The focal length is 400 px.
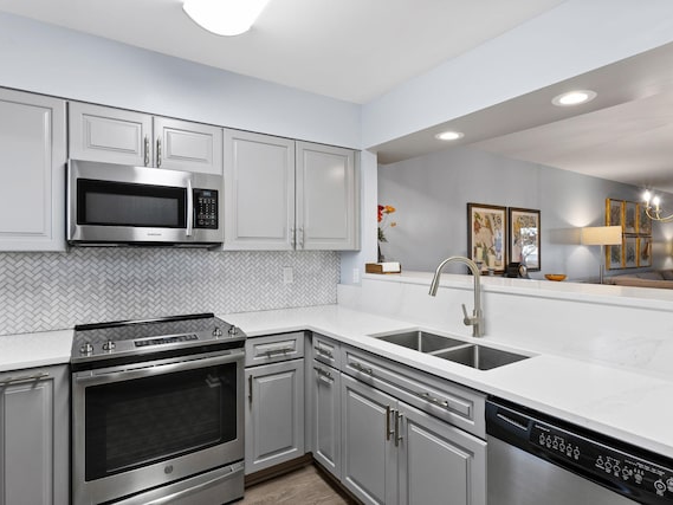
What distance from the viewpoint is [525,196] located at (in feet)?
15.8

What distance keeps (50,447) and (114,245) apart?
94 centimetres

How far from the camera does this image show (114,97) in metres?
2.12

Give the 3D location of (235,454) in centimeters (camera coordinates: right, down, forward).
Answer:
(-52, 105, 212)

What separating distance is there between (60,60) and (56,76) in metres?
0.08

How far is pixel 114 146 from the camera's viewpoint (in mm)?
2128

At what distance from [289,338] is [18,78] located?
181cm

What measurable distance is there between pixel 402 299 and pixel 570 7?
1.68m

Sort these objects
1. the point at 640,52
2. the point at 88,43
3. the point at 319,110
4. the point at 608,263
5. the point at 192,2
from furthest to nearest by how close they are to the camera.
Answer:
the point at 608,263 → the point at 319,110 → the point at 88,43 → the point at 192,2 → the point at 640,52

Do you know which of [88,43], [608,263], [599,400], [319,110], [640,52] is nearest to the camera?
[599,400]

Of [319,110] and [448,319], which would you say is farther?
[319,110]

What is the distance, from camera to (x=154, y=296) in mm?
2506

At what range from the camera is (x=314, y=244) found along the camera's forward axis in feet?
9.02

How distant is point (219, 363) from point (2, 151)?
4.54 feet

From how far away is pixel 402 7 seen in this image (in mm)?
1747

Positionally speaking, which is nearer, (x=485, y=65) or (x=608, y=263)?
(x=485, y=65)

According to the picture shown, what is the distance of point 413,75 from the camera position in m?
2.39

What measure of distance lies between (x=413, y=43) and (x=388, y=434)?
1880 millimetres

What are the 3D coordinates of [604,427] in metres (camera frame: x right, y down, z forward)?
(0.70, 0.45, 1.02)

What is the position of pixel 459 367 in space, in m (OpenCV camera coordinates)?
(0.46, 0.43, 1.50)

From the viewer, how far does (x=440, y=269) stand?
1852 millimetres

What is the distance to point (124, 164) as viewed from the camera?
83.5 inches

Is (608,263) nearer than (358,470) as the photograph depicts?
No
